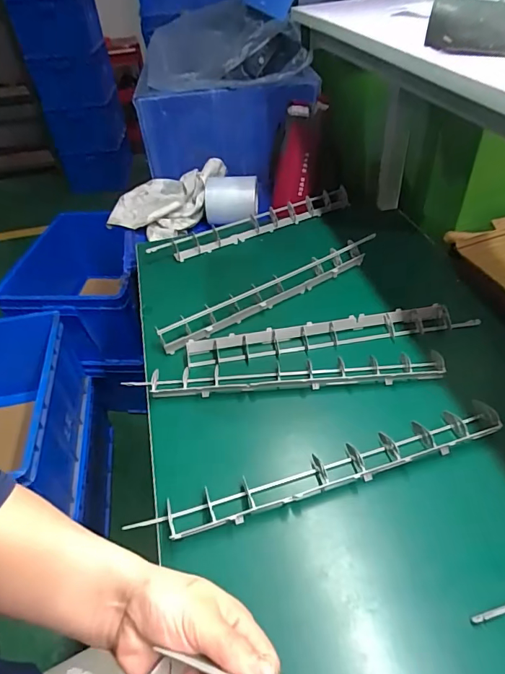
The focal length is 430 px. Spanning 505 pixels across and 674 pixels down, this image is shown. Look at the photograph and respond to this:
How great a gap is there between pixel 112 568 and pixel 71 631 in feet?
0.143

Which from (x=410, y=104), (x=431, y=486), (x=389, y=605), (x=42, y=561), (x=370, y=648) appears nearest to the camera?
(x=42, y=561)

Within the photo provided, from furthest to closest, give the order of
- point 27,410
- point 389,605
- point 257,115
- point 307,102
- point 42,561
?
point 27,410 > point 257,115 > point 307,102 > point 389,605 > point 42,561

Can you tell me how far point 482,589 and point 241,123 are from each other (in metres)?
1.243

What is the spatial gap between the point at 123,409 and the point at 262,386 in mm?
1234

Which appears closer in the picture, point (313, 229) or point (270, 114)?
point (313, 229)

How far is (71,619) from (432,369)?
535mm

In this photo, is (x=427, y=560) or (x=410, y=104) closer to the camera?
(x=427, y=560)

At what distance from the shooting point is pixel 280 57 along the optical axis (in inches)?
43.43

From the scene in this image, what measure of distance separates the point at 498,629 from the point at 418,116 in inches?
33.83

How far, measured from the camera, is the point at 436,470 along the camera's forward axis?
53.3cm

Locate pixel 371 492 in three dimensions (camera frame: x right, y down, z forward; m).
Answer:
(0.145, 0.188, 0.526)

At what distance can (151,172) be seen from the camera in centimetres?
150.0

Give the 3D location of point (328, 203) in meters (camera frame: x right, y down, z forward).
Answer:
(0.177, -0.311, 1.002)

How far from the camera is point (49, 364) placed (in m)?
1.117

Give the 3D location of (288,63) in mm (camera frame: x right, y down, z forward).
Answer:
(92, -706, 1106)

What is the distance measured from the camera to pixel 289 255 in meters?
0.862

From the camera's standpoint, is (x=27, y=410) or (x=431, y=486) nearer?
(x=431, y=486)

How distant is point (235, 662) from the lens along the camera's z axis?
0.244 meters

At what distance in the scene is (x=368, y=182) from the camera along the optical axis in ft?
3.586

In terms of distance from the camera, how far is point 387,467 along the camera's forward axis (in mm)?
524

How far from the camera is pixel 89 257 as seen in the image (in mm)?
1887

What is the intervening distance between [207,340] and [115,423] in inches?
46.22
